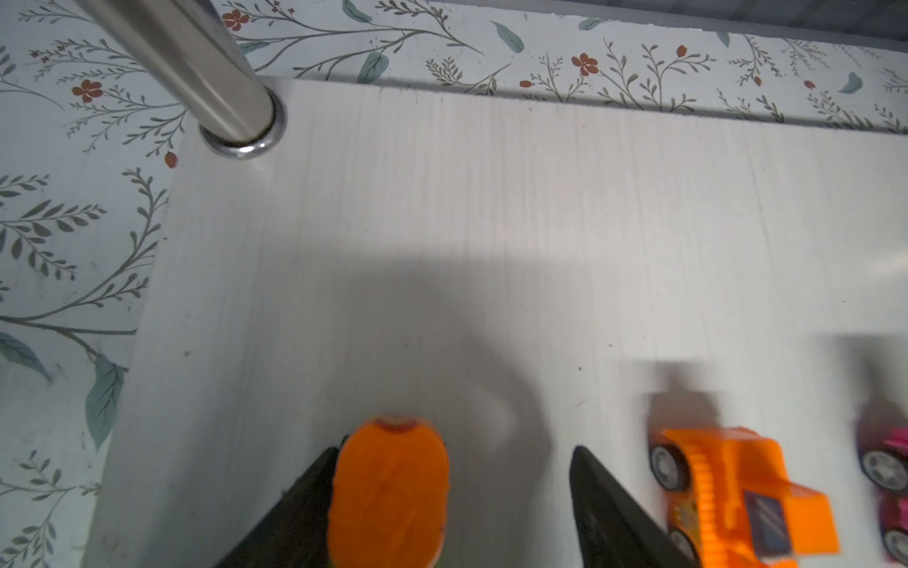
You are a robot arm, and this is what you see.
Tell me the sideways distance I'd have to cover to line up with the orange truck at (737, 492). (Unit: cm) right 7.8 centimeters
